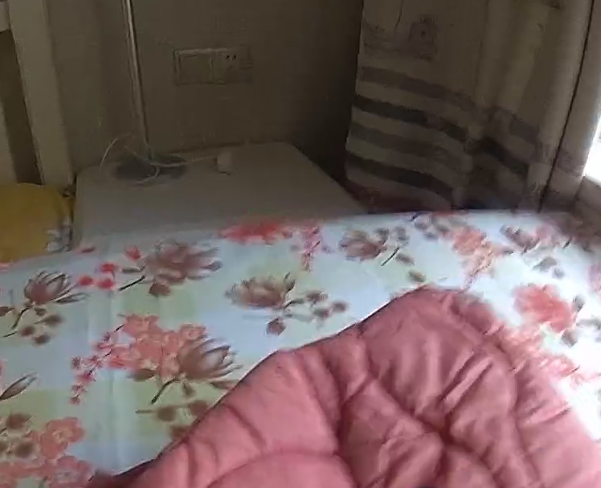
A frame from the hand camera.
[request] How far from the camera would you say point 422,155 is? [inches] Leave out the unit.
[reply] 37.5
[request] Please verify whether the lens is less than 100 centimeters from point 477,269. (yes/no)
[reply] yes
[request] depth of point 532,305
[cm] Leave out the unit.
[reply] 45.0
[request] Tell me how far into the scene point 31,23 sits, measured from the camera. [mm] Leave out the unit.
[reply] 838
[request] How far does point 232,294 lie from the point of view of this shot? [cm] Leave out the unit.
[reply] 41.5
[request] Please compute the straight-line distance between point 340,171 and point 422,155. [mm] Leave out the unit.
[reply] 245
